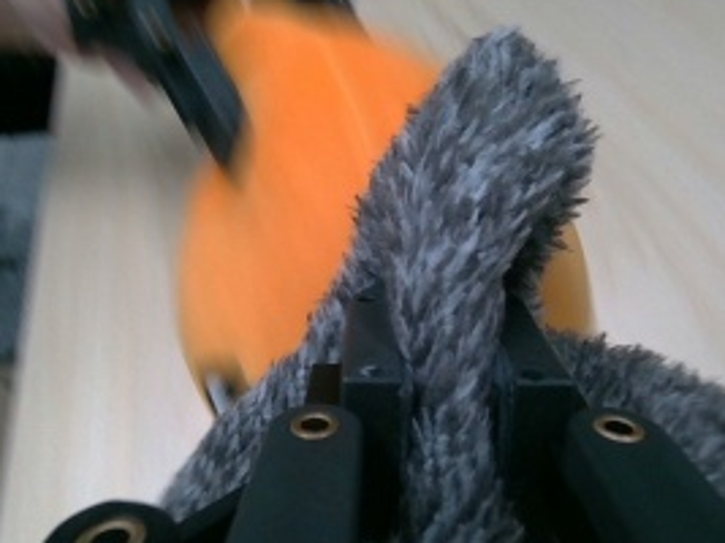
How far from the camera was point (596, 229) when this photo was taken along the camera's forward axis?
0.261 meters

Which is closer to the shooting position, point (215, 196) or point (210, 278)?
point (210, 278)

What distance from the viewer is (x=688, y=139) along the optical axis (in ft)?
0.983

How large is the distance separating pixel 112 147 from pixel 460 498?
325 millimetres

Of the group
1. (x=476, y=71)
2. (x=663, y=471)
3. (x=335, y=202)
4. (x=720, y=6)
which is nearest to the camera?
(x=663, y=471)

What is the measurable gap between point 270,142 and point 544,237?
0.076 metres

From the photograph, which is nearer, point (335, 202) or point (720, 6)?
point (335, 202)

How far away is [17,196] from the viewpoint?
1442 millimetres

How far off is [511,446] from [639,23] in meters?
0.403

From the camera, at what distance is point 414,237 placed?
0.085 m

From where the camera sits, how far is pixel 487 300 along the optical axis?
80mm

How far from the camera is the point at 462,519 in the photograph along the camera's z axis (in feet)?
0.227

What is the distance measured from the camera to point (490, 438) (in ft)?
0.245

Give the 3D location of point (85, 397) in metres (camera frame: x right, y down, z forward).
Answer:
(-0.105, 0.048, 0.223)

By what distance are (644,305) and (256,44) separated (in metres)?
0.172

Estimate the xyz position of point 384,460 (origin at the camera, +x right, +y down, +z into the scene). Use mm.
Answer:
(3, 23, 73)

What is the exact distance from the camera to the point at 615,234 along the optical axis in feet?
0.844

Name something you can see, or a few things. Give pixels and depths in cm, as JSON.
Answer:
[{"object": "grey furry fabric", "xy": [468, 234], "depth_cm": 8.2}, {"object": "orange plush", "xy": [286, 218], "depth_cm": 12.6}]
